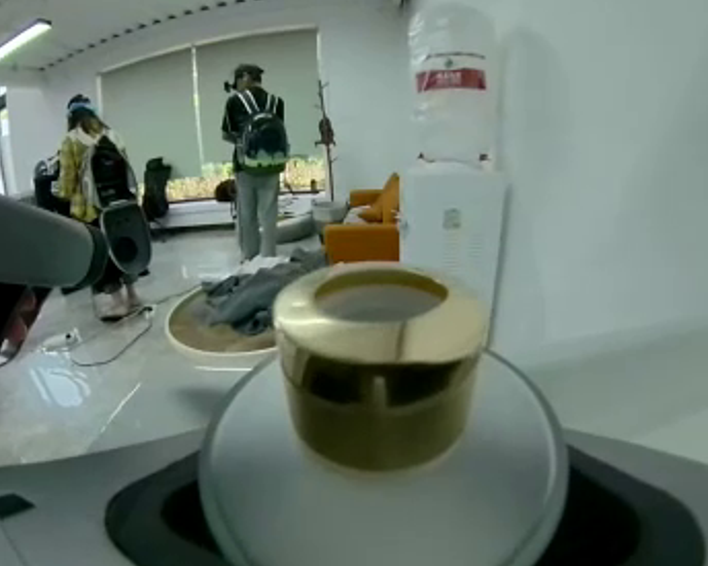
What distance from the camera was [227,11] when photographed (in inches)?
120.75

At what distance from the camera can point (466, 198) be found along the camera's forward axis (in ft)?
2.73

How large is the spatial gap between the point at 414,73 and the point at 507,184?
439mm

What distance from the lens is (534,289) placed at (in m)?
0.72

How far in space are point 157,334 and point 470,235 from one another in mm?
1813

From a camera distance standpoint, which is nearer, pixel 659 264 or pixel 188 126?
pixel 659 264

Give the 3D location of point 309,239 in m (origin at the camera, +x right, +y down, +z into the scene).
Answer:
(-0.508, -0.491, 3.527)

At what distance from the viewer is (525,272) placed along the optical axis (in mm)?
763

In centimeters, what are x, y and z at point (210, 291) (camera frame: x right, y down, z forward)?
(-50.7, 3.0, 106.6)

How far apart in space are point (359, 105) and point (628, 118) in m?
3.58

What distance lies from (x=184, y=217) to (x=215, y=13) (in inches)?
108.12

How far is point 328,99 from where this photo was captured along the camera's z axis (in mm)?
3418

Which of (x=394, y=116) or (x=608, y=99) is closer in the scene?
(x=608, y=99)

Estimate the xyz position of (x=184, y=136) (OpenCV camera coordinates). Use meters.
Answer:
(-2.351, -1.966, 3.792)

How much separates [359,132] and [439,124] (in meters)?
2.98

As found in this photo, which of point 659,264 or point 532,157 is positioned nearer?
point 659,264

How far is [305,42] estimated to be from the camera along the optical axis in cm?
325.4

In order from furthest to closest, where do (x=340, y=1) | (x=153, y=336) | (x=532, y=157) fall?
(x=340, y=1)
(x=153, y=336)
(x=532, y=157)

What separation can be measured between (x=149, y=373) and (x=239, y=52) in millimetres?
3924

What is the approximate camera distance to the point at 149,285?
2.52 metres

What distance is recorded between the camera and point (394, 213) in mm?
2129

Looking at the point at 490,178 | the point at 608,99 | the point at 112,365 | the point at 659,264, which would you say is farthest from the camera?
the point at 112,365

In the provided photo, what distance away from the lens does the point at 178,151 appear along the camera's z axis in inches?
152.11
